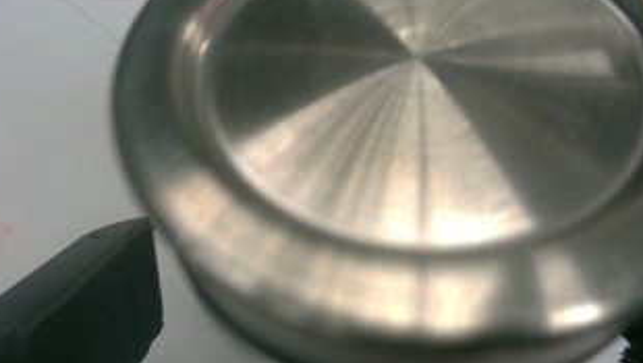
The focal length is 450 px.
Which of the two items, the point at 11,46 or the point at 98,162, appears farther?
the point at 11,46

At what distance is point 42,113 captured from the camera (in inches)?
7.94

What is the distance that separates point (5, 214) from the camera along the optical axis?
6.81 inches

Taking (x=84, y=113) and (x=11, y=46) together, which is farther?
(x=11, y=46)

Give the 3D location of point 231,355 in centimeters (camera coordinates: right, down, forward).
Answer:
(-2.8, 5.4, 13.7)

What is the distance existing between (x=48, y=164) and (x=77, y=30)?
0.08 m

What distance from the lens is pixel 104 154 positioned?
0.19 meters

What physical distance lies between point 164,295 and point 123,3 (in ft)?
0.55

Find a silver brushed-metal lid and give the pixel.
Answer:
(434, 113)

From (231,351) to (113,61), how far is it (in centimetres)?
15.1

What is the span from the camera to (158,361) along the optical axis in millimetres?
138

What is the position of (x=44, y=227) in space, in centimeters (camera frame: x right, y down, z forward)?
(-10.2, 1.7, 16.9)

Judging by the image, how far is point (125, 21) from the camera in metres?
0.23

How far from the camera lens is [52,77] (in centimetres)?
21.4

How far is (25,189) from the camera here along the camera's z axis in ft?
0.59

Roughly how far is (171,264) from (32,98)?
0.11 metres

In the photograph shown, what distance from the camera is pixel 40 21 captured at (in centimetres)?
23.8
